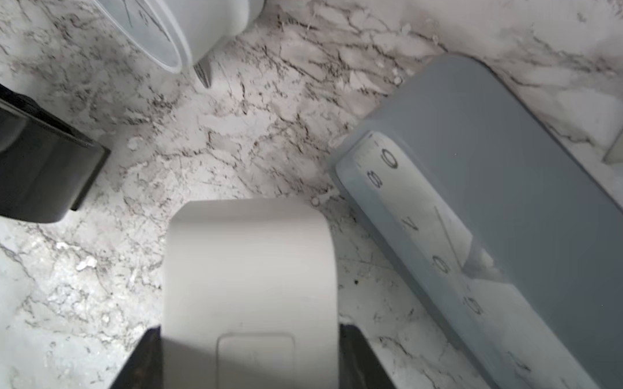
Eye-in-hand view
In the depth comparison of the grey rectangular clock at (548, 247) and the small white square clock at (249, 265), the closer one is the small white square clock.
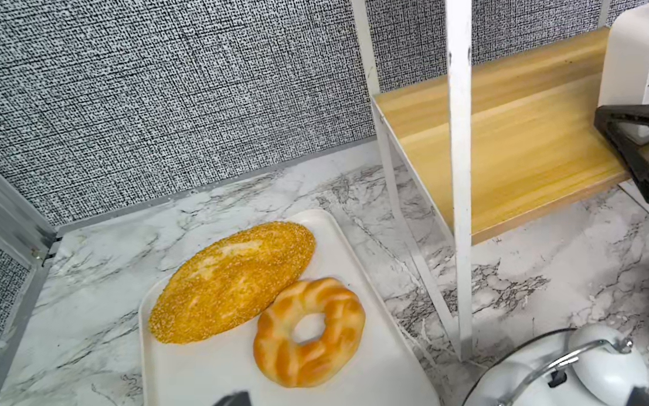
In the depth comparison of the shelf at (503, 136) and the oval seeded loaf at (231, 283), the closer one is the shelf.
